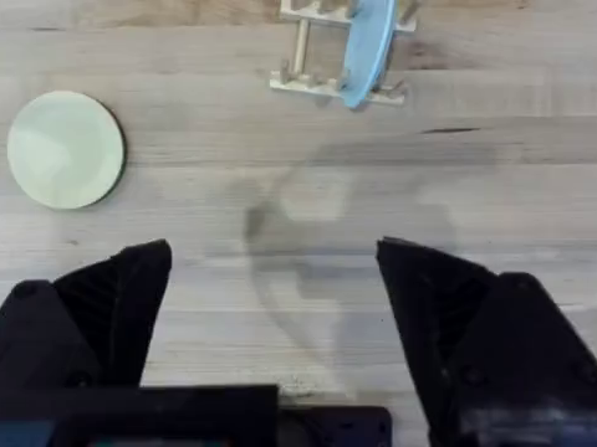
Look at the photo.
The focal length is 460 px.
Operator: The pale yellow plate seen at 66,148 width (inches)? Number only.
Robot: 4.8
Operator: Say the depth of the pale blue plate seen at 372,50. (in inches) Number only.
Robot: 13.4
Operator: Please tell me the depth of the dish rack seen at 317,50 as seen from the camera. (in inches) Number only.
Robot: 17.2
